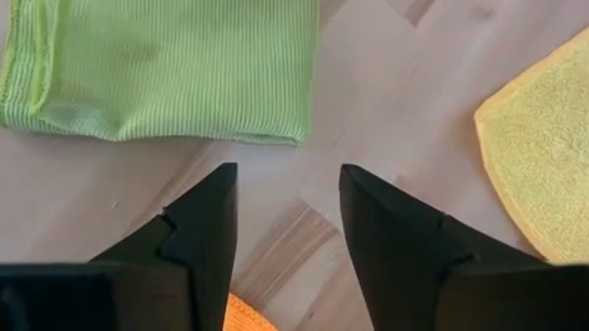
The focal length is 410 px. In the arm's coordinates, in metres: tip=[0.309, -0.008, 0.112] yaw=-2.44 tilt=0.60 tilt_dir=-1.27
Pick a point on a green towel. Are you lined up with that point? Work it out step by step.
Green towel: pixel (165, 31)
Going straight down, the gripper lands at: (220, 185)
Offset right in the image ~ -0.031 m
Offset up in the image ~ 0.081 m
Image right, in the arm's axes = (cos(yaw), sin(yaw)) = (cos(-2.44), sin(-2.44)) = (-0.764, -0.645)
Image up, in the arm's axes = (-sin(yaw), cos(yaw)) = (0.645, -0.764)
Move = offset right * image right + offset up * image up = -0.031 * (-0.764, -0.645) + 0.081 * (0.645, -0.764) = (0.076, -0.042) m
Goal = tip + move = (0.309, -0.008) + (0.076, -0.042) = (0.385, -0.050) m
Length of the move = sqrt(0.076**2 + (-0.042)**2) = 0.087 m
Lined up (within 0.02 m)? 0.087 >= 0.02, so no
